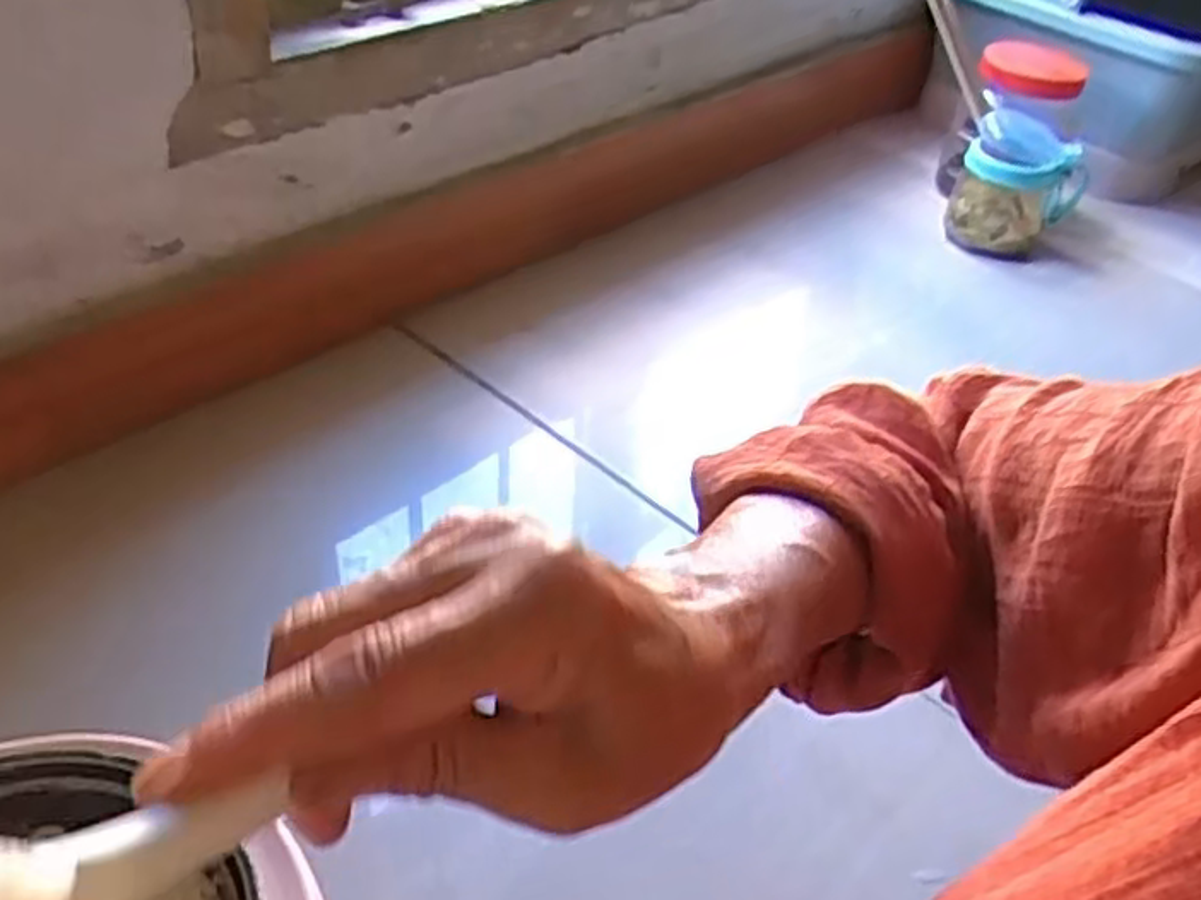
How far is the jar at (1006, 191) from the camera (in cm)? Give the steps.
Endpoints: (1040, 121), (974, 253)
Physical size ≈ 13.9 cm
Apparent size = √((1040 - 974)² + (253 - 121)²) = 148 px
Focal length ≈ 1100 px
Distance = focal length × physical size / apparent size = 1100 × 13.9 / 148 = 103.3 cm
